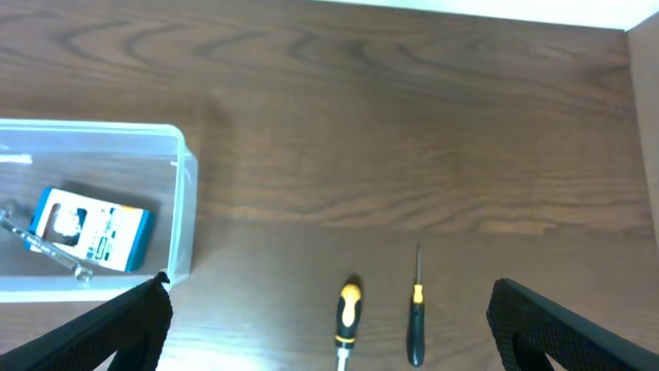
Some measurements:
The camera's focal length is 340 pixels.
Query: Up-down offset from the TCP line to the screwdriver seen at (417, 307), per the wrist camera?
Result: Down 10.1 inches
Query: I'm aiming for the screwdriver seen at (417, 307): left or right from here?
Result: Right
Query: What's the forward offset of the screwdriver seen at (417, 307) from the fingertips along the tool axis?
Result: 10.2 inches
